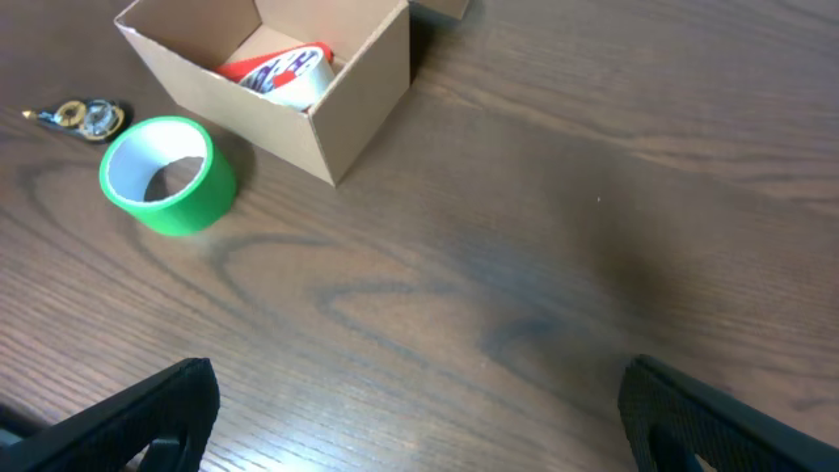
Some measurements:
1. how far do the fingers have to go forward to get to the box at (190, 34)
The box is 35.2 centimetres ahead.
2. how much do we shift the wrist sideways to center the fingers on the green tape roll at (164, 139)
Looks like 21.9 centimetres to the left.
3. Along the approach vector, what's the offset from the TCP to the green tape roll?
29.3 centimetres from the fingertips.
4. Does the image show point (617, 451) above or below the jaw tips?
Point (617, 451) appears below the jaw tips in the image.
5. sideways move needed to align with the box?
Roughly 20.8 centimetres to the left.
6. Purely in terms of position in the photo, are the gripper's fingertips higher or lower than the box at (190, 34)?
In the photo, the gripper's fingertips appear lower than the box at (190, 34).
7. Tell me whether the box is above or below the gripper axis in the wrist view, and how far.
Approximately 7.7 centimetres up.
